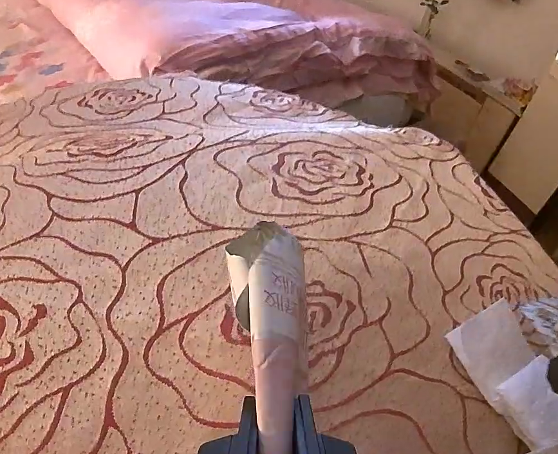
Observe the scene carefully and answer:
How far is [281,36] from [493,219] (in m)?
0.49

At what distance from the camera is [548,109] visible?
1.22m

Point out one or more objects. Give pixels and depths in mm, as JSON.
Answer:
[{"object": "long pale sachet wrapper", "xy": [272, 375], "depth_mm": 105}, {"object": "bed", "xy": [27, 297], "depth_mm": 149}]

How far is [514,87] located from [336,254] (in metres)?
1.57

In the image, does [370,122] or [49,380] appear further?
[370,122]

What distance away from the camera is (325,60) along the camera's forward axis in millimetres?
702

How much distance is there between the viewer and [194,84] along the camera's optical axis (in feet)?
1.19

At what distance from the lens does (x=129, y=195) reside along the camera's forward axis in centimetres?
20.9

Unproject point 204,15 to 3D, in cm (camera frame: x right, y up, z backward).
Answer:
(-11.8, 36.4, -59.6)

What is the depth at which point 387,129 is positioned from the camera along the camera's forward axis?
1.170 feet

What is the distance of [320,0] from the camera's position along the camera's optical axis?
3.407 feet

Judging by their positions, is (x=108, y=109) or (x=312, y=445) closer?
(x=312, y=445)

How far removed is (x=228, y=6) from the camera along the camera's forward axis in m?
0.65

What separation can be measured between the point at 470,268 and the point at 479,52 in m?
1.92

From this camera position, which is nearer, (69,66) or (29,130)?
(29,130)

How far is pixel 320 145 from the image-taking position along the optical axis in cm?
29.3

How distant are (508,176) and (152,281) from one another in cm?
165.6

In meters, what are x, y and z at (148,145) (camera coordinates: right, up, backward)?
(-0.084, 0.056, -0.249)
